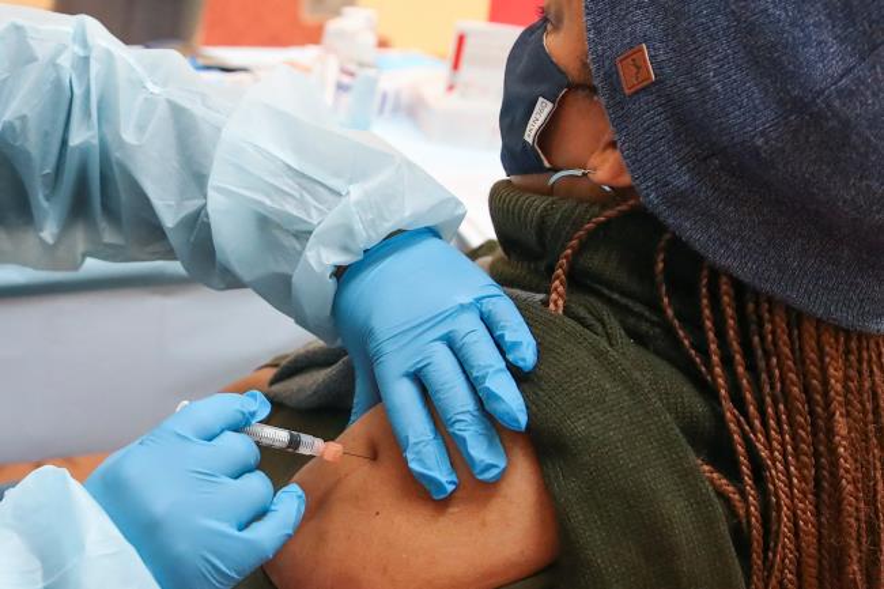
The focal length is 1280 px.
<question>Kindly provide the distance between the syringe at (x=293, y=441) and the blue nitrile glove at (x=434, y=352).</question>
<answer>111 millimeters</answer>
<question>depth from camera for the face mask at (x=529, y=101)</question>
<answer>895 millimeters</answer>
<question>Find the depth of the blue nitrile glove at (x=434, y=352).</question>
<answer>852 millimeters</answer>
